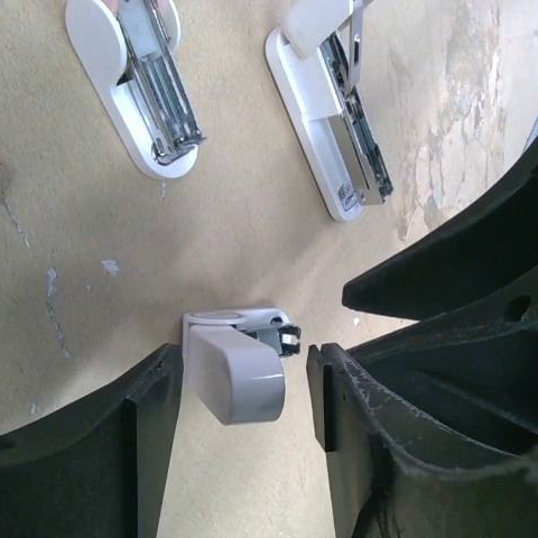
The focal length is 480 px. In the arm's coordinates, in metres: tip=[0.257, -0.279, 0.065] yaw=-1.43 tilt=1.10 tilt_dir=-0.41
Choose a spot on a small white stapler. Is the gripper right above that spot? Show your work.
Small white stapler: at (123, 42)
Spot straight below the gripper: (253, 355)
Offset right in the picture ≈ -0.031 m
Offset up in the picture ≈ 0.096 m
Picture right, in the arm's axes = (cos(yaw), sin(yaw)) = (cos(-1.43), sin(-1.43)) = (0.140, -0.990)
Picture up, in the arm's axes = (-sin(yaw), cos(yaw)) = (0.990, 0.140)
Move = offset right × picture right + offset up × picture up = -0.031 × (0.140, -0.990) + 0.096 × (0.990, 0.140) = (0.091, 0.044) m
Goal = tip + move = (0.257, -0.279) + (0.091, 0.044) = (0.348, -0.235) m
Length of the move = √(0.091² + 0.044²) = 0.101 m
Lined up (within 0.02 m)? 0.101 ≥ 0.02, so no
